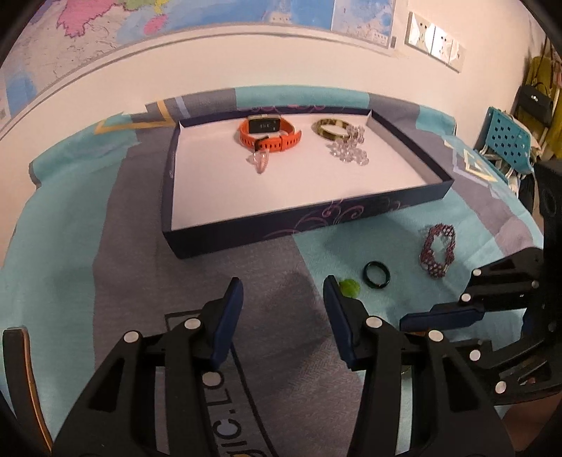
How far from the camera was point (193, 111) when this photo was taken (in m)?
0.28

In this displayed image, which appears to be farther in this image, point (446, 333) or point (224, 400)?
point (446, 333)

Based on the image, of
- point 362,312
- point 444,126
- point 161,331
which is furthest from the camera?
point 444,126

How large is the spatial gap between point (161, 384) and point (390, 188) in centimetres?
26.5

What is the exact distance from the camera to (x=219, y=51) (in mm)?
234

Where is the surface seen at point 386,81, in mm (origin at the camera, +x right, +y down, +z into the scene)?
(217, -303, 338)

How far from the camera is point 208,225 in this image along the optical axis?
0.13 m

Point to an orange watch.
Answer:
(268, 134)

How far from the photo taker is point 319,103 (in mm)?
328

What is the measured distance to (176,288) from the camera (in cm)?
12.9

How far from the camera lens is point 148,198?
0.581ft

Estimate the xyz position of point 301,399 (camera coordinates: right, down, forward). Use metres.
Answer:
(0.011, 0.097, 0.092)

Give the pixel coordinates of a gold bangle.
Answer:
(332, 128)

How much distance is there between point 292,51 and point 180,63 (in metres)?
0.18

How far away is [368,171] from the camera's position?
229mm

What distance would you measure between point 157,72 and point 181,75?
0.132 feet

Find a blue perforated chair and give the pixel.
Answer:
[505,141]

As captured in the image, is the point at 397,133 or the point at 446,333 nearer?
the point at 446,333

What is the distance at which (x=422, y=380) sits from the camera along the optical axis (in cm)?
4.9

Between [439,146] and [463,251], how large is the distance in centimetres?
27.2

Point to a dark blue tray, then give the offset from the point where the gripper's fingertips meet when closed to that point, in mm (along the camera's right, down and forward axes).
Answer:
(316, 225), offset (26, -36, 35)
